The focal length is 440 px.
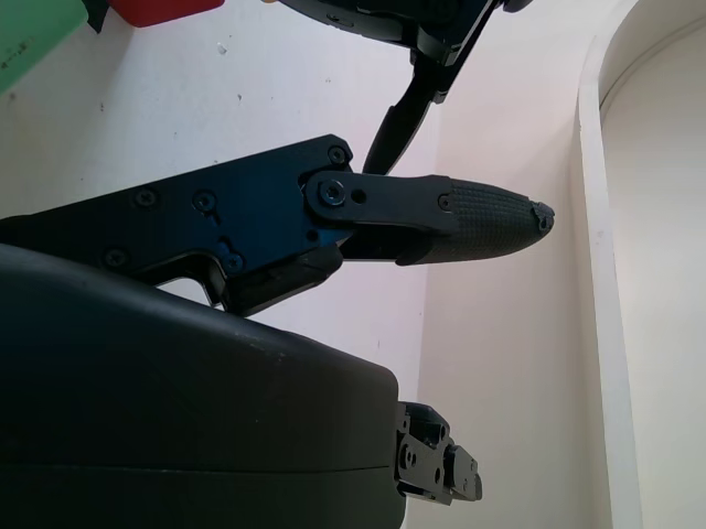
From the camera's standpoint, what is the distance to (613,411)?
0.517 meters

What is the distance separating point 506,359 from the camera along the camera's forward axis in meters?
0.635

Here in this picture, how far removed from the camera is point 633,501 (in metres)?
0.482

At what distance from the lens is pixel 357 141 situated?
1.311ft

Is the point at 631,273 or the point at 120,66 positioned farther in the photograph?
the point at 631,273

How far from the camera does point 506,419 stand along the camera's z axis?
0.608m

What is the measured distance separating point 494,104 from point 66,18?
0.846 meters

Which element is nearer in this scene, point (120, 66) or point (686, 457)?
point (120, 66)

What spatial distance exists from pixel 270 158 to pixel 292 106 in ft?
0.765

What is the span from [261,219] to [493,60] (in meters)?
0.949

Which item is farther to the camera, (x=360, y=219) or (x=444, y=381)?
(x=444, y=381)

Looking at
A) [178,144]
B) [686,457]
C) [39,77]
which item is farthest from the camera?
[686,457]

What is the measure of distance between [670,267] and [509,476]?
41.9 cm

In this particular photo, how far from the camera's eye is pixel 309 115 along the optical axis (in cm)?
31.9

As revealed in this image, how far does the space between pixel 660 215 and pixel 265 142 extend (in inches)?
28.31

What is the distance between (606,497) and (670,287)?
355 millimetres

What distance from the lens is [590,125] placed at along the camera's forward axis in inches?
26.22

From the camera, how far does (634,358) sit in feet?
2.163

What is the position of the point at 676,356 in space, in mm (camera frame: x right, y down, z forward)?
(468, 135, 638)

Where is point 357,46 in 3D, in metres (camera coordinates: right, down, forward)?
(-0.004, -0.203, 0.399)

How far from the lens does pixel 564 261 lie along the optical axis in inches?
26.08

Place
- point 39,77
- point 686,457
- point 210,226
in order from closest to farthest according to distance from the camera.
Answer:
point 210,226 < point 39,77 < point 686,457

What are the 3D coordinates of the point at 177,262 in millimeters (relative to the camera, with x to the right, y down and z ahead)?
(-32, -1, 75)
